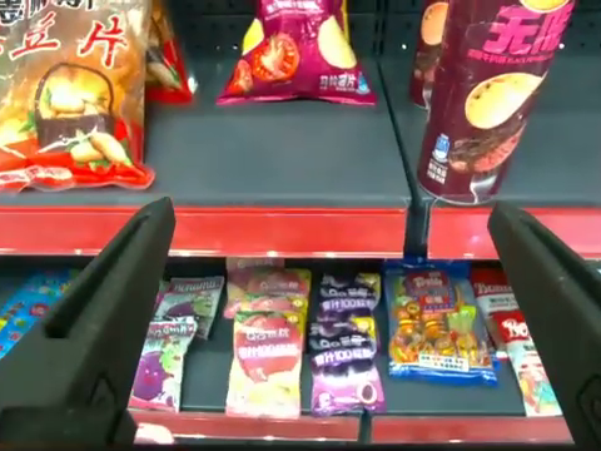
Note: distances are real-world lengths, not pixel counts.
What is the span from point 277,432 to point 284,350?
12.0 cm

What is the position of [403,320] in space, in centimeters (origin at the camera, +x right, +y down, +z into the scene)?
(16.9, 15.7, 67.2)

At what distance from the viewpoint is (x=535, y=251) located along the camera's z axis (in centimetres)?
10.1

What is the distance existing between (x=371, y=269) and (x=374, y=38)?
40.7cm

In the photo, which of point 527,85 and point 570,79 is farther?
point 570,79

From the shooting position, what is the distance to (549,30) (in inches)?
8.77

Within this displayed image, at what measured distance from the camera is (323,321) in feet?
2.296

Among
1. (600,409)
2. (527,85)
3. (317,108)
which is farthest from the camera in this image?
(317,108)

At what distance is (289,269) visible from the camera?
0.775 meters

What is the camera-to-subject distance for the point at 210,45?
1.711 ft

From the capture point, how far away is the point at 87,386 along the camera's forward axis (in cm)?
7.2

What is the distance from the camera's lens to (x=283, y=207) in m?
0.307

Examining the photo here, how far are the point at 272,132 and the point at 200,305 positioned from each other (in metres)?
0.440

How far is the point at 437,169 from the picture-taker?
12.07 inches

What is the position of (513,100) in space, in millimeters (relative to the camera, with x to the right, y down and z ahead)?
(133, -78, 256)

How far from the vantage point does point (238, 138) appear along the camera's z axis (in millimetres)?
388

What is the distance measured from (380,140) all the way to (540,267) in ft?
0.967

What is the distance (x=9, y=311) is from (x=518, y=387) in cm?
85.9

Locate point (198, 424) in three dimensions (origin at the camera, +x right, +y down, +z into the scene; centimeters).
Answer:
(-15.3, 29.7, 60.3)

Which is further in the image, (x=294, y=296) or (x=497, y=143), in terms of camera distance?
(x=294, y=296)

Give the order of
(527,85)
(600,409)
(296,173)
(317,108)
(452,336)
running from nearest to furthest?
(600,409) < (527,85) < (296,173) < (317,108) < (452,336)

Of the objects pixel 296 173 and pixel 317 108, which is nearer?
pixel 296 173

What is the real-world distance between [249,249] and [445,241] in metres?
0.150
